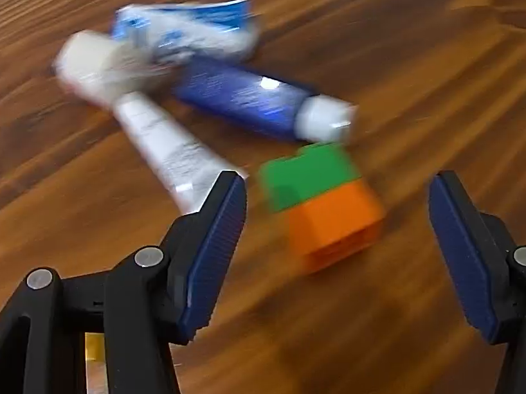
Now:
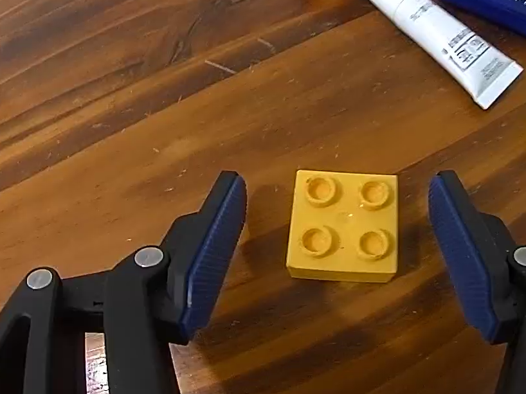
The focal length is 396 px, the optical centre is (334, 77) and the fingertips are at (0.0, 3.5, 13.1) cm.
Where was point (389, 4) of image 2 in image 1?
[127, 123]
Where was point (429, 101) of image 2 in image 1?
[154, 212]
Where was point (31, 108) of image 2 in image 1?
out of view
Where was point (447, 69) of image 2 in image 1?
[164, 184]
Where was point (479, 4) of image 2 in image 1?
[211, 110]
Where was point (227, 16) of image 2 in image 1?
[26, 138]
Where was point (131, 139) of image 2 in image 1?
out of view
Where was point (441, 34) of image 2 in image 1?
[157, 152]
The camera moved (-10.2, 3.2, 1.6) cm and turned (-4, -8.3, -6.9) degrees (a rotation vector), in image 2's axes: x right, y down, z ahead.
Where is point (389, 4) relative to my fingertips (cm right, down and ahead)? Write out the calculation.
Match in image 1: (127, 123)
Lens distortion: too large to triangulate
Depth ≈ 17.3 cm
Right of the camera = (x - centre x) · depth / focal length = (389 - 334) · 17.3 / 396 = 2.4 cm
Down from the camera = (y - centre y) · depth / focal length = (4 - 77) · 17.3 / 396 = -3.2 cm
From the fingertips = (right, down, depth) - fingertips = (2.4, -3.2, 17.3) - (0.0, 3.5, 13.1) = (2.4, -6.7, 4.2) cm
Between the fingers? no
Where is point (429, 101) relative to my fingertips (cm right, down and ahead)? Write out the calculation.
Match in image 1: (154, 212)
Lens distortion: too large to triangulate
Depth ≈ 15.8 cm
Right of the camera = (x - centre x) · depth / focal length = (429 - 334) · 15.8 / 396 = 3.8 cm
Down from the camera = (y - centre y) · depth / focal length = (101 - 77) · 15.8 / 396 = 1.0 cm
From the fingertips = (right, down, depth) - fingertips = (3.8, 1.0, 15.8) - (0.0, 3.5, 13.1) = (3.8, -2.5, 2.7) cm
Between the fingers? no
